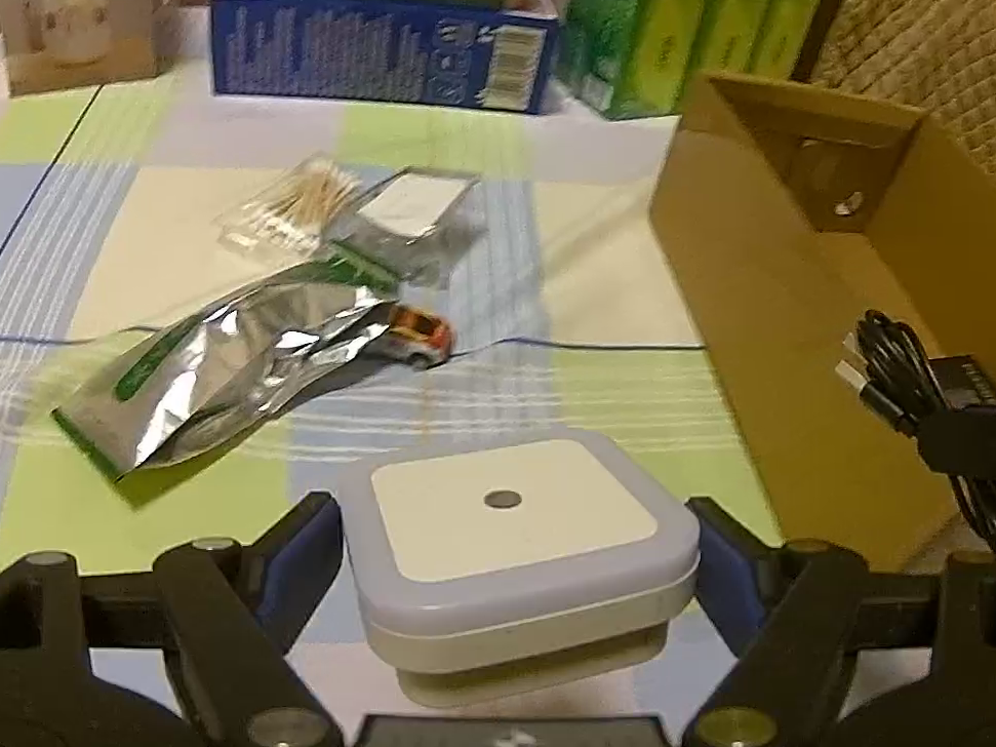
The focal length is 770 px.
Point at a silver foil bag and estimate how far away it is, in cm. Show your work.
Position in the image: (235, 362)
Edges: (197, 311), (258, 424)
Size in pixels = sqrt((258 - 197)^2 + (424 - 311)^2) = 128 px
Actual size: about 6.5 cm
Depth = focal length * actual size / size in pixels = 770 * 6.5 / 128 = 39.1 cm
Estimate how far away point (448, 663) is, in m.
0.11
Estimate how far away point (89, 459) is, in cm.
33.7
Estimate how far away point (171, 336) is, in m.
0.36
